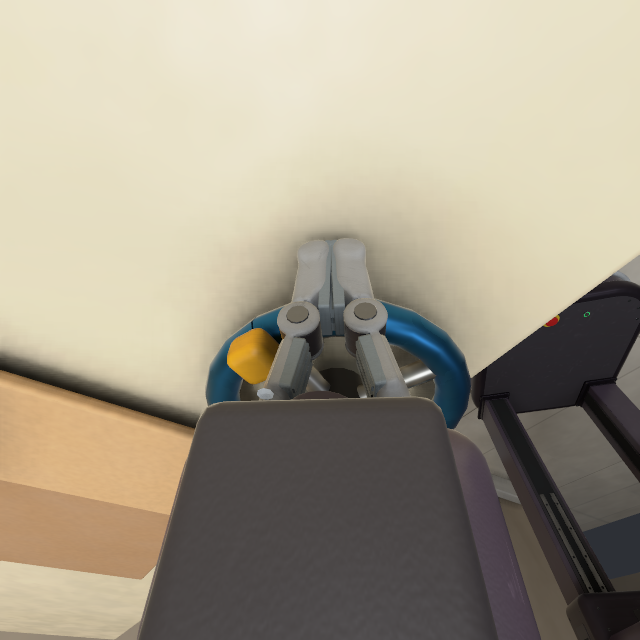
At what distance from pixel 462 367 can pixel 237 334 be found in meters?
0.09

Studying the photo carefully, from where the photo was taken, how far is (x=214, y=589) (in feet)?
0.10

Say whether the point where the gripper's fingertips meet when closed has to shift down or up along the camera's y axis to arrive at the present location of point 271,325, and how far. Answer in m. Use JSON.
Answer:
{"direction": "down", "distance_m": 0.019}

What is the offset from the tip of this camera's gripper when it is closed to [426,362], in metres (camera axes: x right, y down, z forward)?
(0.040, 0.035, 0.015)

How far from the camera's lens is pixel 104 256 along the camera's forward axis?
0.13 meters

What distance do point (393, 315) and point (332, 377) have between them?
5.0 cm

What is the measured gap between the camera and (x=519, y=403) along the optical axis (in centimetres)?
120.7

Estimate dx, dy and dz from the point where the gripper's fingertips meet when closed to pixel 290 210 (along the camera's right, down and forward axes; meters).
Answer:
(-0.015, -0.023, 0.000)

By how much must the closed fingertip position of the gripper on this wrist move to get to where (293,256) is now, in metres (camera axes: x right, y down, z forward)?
(-0.015, -0.009, 0.012)

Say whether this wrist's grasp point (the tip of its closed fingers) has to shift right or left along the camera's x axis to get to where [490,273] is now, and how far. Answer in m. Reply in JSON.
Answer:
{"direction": "right", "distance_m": 0.067}

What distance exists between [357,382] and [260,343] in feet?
0.21

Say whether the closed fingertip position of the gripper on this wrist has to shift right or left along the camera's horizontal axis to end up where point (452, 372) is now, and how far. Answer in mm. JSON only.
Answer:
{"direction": "right", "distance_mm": 51}

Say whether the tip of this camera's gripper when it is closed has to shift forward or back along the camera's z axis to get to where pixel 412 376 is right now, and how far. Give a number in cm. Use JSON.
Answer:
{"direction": "forward", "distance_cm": 2.4}

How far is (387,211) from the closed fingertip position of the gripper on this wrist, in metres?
0.03

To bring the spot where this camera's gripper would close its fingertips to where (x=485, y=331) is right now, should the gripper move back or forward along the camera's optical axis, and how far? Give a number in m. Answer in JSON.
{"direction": "forward", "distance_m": 0.037}

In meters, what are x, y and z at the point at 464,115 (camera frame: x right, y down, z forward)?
(0.045, -0.064, 0.101)

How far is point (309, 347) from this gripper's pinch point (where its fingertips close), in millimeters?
33

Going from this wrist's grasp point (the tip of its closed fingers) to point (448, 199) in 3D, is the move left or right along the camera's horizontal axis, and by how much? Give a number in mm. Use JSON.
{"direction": "right", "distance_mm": 42}

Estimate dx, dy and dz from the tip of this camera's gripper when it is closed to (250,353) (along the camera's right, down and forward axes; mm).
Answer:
(-28, 28, -10)

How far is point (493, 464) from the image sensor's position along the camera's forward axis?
2.04 metres
